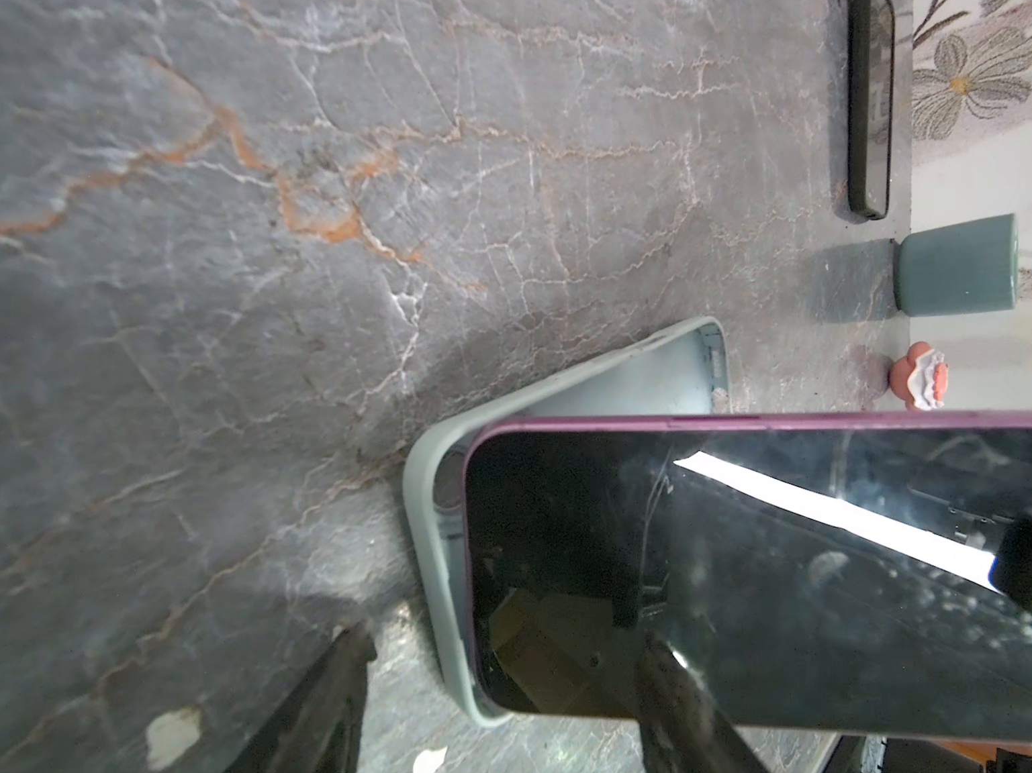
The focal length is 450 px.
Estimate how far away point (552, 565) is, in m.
0.102
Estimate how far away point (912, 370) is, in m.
0.389
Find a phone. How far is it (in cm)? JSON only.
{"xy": [798, 541], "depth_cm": 9.6}
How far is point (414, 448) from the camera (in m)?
0.105
